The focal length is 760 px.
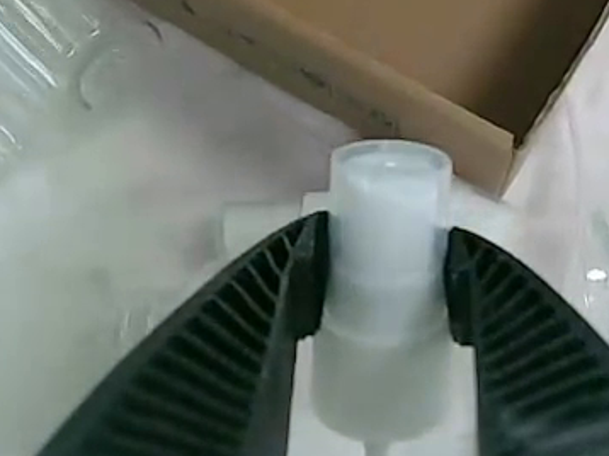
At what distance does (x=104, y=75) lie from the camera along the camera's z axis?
27.4 centimetres

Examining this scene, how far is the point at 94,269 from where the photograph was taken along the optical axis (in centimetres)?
25.3

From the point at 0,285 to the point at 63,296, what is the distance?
2.0 centimetres

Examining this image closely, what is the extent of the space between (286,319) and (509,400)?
0.038m

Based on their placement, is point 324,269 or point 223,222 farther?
point 223,222

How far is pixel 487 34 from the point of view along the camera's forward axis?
259mm

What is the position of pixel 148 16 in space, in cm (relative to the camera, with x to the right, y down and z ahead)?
(-5.5, -7.6, 27.9)

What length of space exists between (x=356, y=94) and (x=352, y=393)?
0.106 m

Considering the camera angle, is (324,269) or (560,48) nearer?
(324,269)

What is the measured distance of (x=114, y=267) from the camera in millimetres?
253

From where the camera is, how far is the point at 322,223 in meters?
0.141

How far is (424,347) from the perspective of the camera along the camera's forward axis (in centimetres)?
13.9

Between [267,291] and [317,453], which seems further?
[317,453]

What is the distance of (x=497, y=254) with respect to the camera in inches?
5.01

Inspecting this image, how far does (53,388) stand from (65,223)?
5.1 cm

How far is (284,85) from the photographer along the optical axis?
257 millimetres

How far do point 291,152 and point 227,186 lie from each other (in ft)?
0.077

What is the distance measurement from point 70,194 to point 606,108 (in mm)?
179

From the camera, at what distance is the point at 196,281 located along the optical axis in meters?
0.248

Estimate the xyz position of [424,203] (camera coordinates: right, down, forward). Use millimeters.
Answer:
(21, -4, 131)

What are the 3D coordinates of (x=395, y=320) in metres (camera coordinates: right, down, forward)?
(0.016, 0.016, 0.137)
